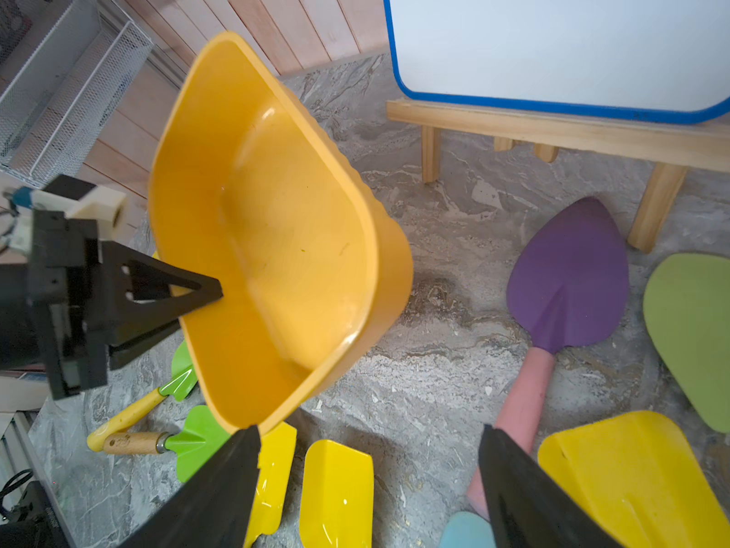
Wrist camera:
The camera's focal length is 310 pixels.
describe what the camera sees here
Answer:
A black gripper on the left holds a yellow-orange plastic bin above a grey marbled surface with colorful toy shovels and a whiteboard on a wooden stand.
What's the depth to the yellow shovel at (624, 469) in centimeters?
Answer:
around 17.2 centimeters
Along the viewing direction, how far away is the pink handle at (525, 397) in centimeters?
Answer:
around 19.8 centimeters
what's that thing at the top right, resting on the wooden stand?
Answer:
a whiteboard with a blue frame
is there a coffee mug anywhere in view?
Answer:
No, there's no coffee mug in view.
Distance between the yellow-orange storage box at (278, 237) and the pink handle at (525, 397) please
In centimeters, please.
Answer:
around 20.6 centimeters
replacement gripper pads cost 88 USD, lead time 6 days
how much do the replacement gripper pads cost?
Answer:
The replacement gripper pads cost 88 USD.
